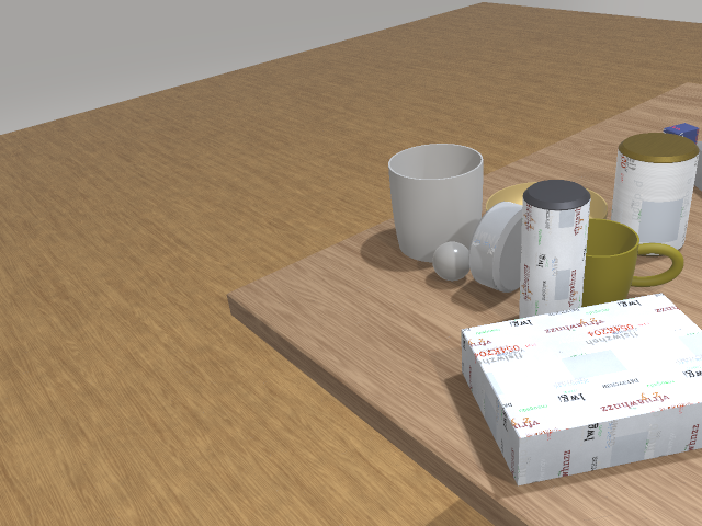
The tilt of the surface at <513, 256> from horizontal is 90°.
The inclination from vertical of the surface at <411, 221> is 3°.
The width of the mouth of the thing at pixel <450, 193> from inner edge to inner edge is 3.8 inches.
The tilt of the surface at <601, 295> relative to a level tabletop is 83°.
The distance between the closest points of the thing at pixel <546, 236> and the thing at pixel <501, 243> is 1.0 inches.
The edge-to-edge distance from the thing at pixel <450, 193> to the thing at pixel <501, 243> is 1.7 inches.
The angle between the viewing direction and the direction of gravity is 60°.
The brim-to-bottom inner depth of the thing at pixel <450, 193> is 3.6 inches.
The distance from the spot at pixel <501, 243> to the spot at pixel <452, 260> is 2.6 inches.
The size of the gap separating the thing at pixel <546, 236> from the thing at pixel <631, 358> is 0.6 inches.
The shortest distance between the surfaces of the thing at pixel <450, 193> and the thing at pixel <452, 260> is 0.4 inches.
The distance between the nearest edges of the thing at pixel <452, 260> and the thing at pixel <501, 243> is 0.5 inches.
